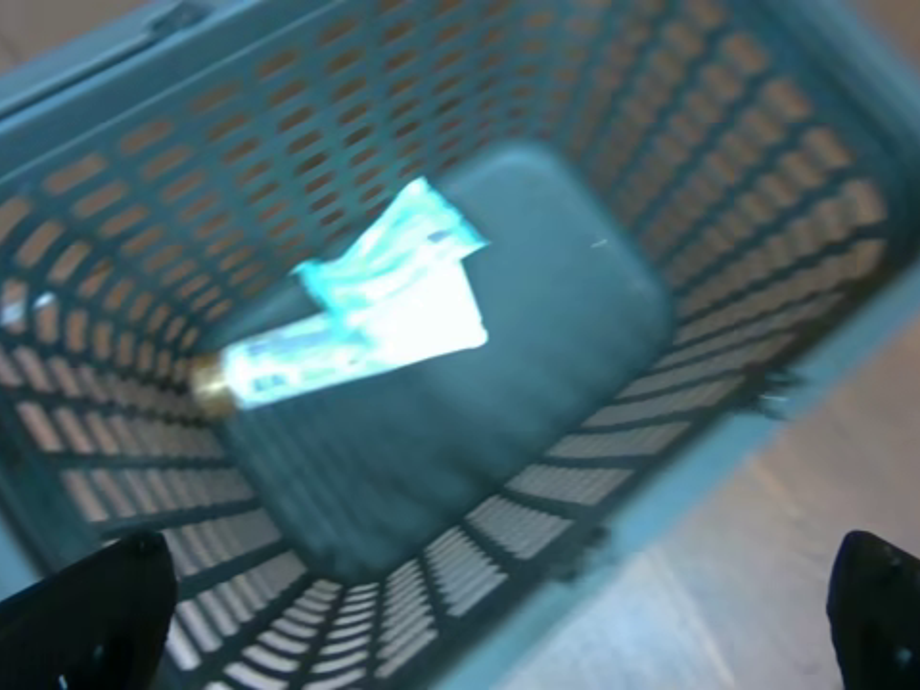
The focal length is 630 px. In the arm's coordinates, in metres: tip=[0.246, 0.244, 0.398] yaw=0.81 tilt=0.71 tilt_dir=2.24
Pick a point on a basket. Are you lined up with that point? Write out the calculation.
Basket: at (700, 160)
Going straight down, the gripper lands at: (421, 516)
Error right in the picture ≈ 0.170 m
Error up in the picture ≈ 0.231 m
Picture right, in the arm's axes = (cos(yaw), sin(yaw)) = (cos(0.81), sin(0.81)) = (0.689, 0.724)
Picture up, in the arm's axes = (-sin(yaw), cos(yaw)) = (-0.724, 0.689)
Move = error right × picture right + error up × picture up = 0.170 × (0.689, 0.724) + 0.231 × (-0.724, 0.689) = (-0.050, 0.282) m
Goal = tip + move = (0.246, 0.244) + (-0.050, 0.282) = (0.196, 0.526) m
Distance to move = √((-0.050)² + 0.282²) = 0.286 m
Lined up (within 0.02 m)? 0.286 ≥ 0.02, so no
